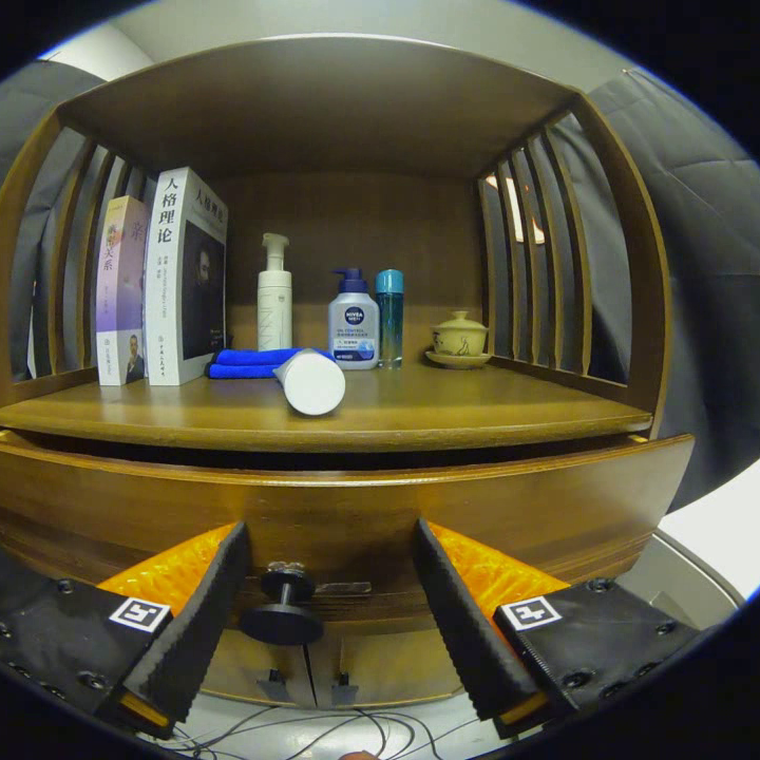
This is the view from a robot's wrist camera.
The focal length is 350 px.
Looking at the white tube, how wide is it? (Unit: mm) Tell me briefly. Answer: The width of the white tube is 38 mm.
Estimate how far from the lens the folded blue cloth is. (Unit: mm) Use a full sentence. Answer: The estimated depth of the folded blue cloth from the camera is 353 mm.
For this photo, is the white pump bottle seen at (276, 295) or the countertop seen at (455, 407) closer to the camera? Use a full sentence. Answer: Between the countertop and the white pump bottle seen at (276, 295), the nearer to the camera turns out to be the countertop.
i need the depth for the lidded cup
(Unit: mm) Use a full sentence. Answer: Relative to the camera, the lidded cup sits at a depth of 404 mm.
